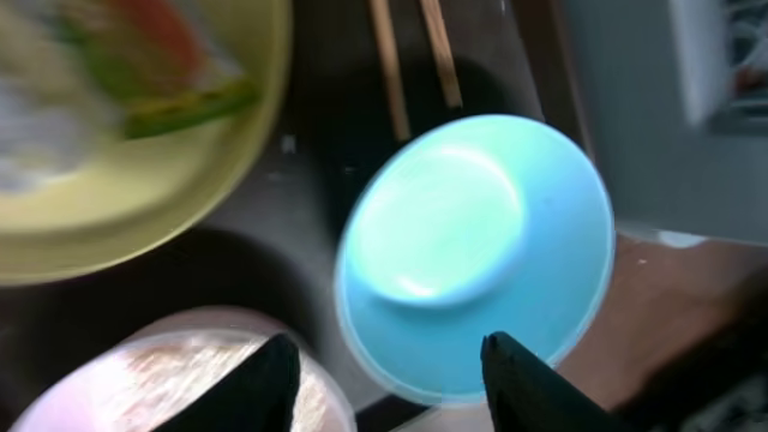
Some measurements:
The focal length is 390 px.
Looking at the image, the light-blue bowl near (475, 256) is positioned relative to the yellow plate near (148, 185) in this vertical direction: down.
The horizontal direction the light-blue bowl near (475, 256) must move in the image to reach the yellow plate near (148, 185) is left.
